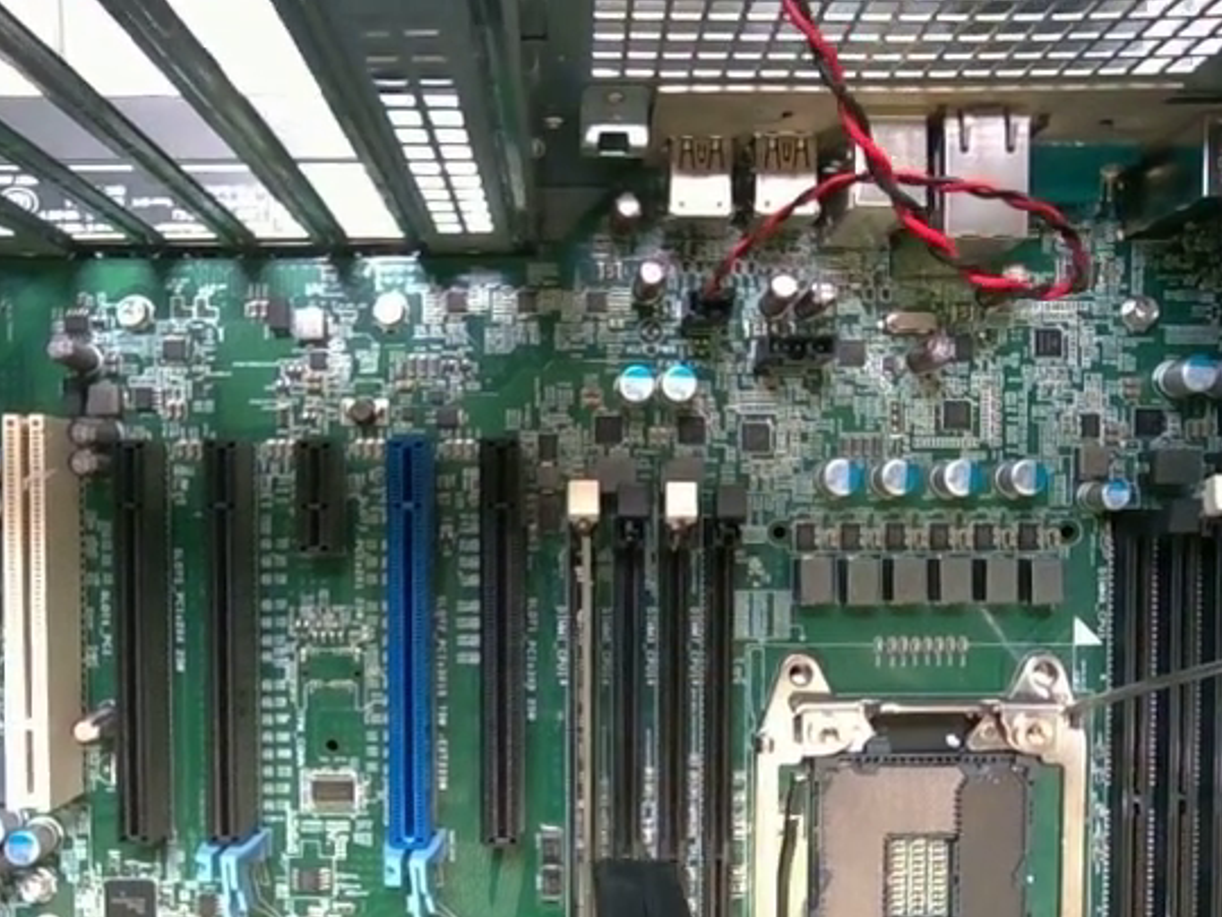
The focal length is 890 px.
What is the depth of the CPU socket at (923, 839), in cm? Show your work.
Real span ≈ 7.7 cm
Edges: (752, 836), (1085, 842)
Span in pixels = √((1085 − 752)² + (842 − 836)²) = 333 px
Distance = focal length × real span ÷ span in pixels = 890 × 7.7 ÷ 333 = 20.6 cm
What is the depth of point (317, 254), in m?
0.203
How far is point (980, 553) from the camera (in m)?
0.203
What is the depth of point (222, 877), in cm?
19.0
